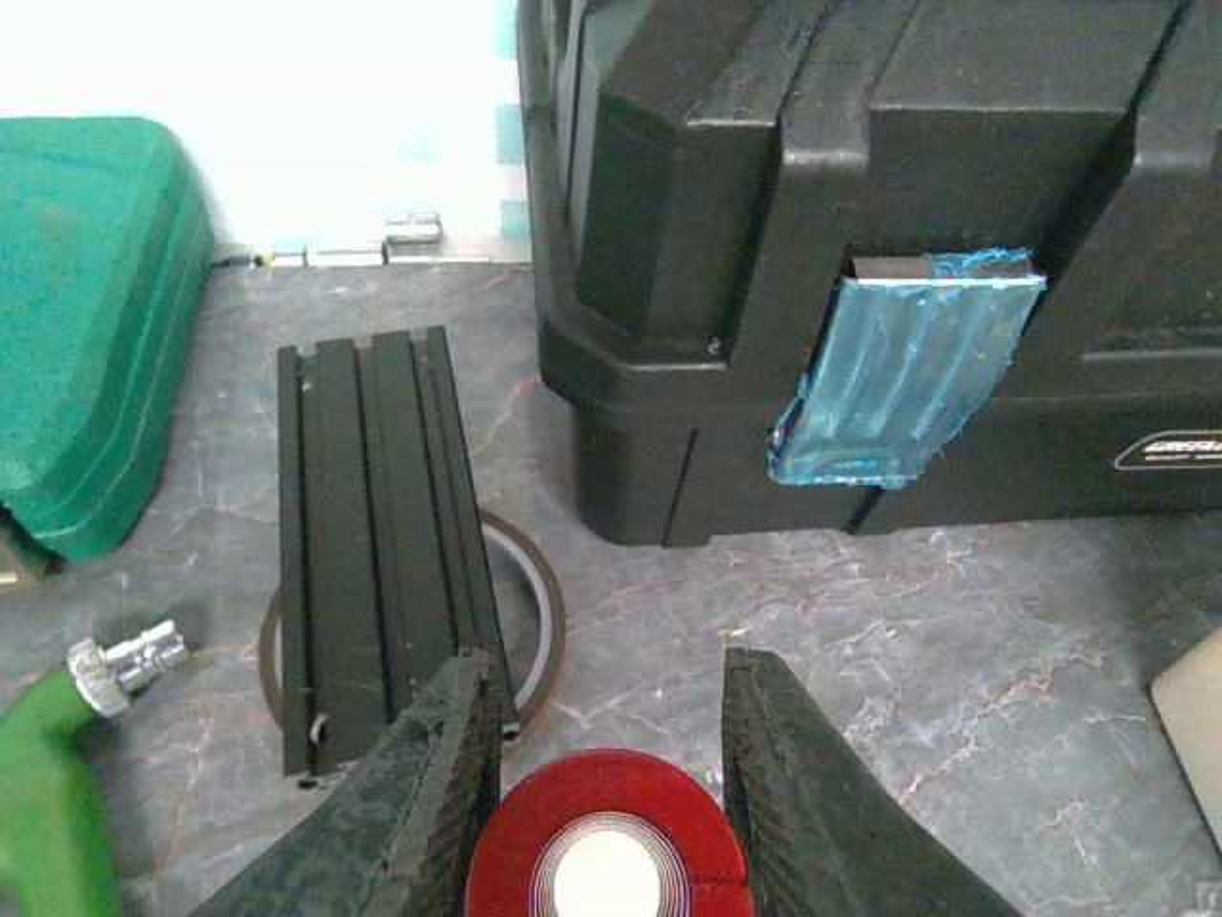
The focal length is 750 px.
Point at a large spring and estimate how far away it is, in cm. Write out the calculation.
Pixel: (611, 795)
Edges: (484, 832), (734, 832)
Size in pixels = 734 − 484 = 250 px
Actual size ≈ 2.6 cm
Distance = focal length × actual size ÷ size in pixels = 750 × 2.6 ÷ 250 = 7.8 cm
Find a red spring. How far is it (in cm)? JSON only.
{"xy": [608, 862], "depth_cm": 7.4}
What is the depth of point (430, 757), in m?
0.071
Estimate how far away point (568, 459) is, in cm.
29.4
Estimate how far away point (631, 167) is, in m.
0.147
